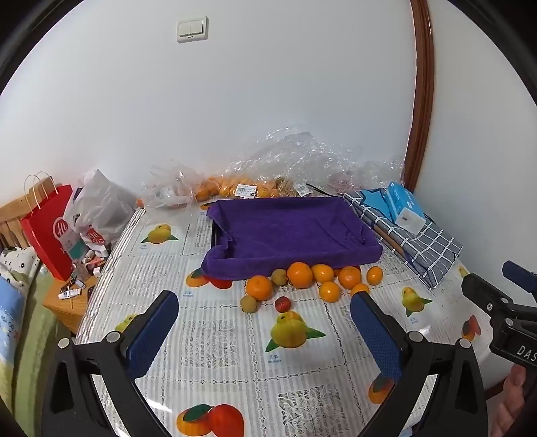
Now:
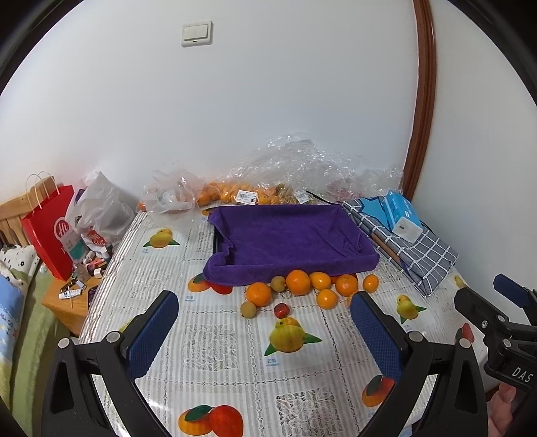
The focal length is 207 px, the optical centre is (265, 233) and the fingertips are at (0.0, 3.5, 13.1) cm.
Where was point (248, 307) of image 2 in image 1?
[248, 302]
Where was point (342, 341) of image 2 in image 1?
[347, 336]
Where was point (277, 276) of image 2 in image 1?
[278, 269]
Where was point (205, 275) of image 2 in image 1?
[204, 270]
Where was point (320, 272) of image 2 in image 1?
[322, 264]
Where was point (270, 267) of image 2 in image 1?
[271, 259]
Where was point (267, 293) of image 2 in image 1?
[268, 286]
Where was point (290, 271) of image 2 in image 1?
[291, 264]
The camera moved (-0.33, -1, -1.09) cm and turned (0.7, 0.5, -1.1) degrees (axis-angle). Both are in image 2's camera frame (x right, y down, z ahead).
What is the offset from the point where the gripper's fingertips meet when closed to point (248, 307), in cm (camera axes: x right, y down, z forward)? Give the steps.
Match in image 1: (248, 302)
Lens distortion: small
Without the rotation = (248, 302) rotated by (-0.7, -0.5, 1.1) degrees = (245, 305)
Shift in x = 245 - 248 = -3 px, too small to triangulate
Estimated depth ≈ 30.3 cm
Right of the camera ≈ -2.6 cm
Down from the camera ≈ 11.5 cm
From the fingertips = (right, down, depth) - fingertips = (-2.6, 11.5, 30.3) - (0.0, 3.5, 13.1) = (-2.6, 8.0, 17.2) cm
Between the fingers? no
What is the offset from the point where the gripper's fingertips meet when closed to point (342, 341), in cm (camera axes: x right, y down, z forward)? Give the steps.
Match in image 1: (347, 336)
Lens distortion: too large to triangulate
Estimated depth ≈ 27.2 cm
Right of the camera ≈ 11.9 cm
Down from the camera ≈ 16.7 cm
From the fingertips = (right, down, depth) - fingertips = (11.9, 16.7, 27.2) - (0.0, 3.5, 13.1) = (11.9, 13.2, 14.1) cm
Between the fingers? no
